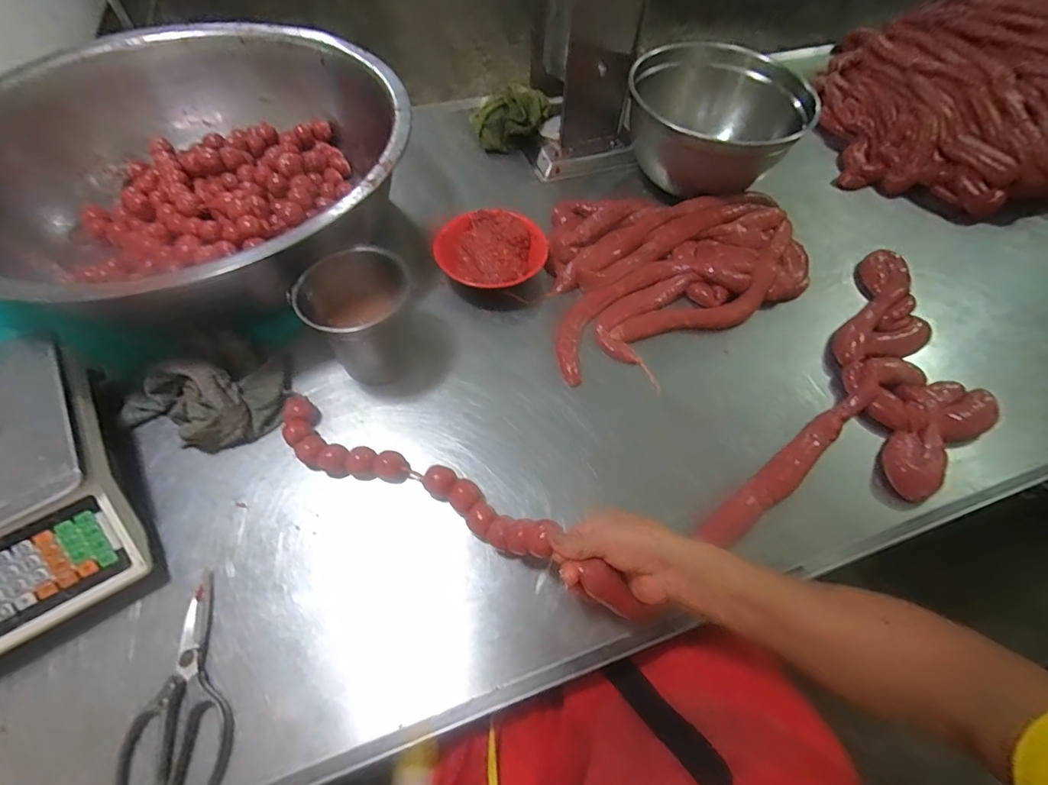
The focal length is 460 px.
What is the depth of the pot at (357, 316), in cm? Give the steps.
Opposite edges: (365, 245), (365, 385)
Physical size ≈ 18.5 cm
Size in the image = 385 - 245 = 140 px
Distance from the camera = focal length * physical size / size in the image = 460 * 18.5 / 140 = 60.8 cm
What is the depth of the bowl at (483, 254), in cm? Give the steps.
Opposite edges: (431, 247), (548, 247)
Physical size ≈ 18.9 cm
Size in the image = 548 - 431 = 117 px
Distance from the camera = focal length * physical size / size in the image = 460 * 18.9 / 117 = 74.3 cm
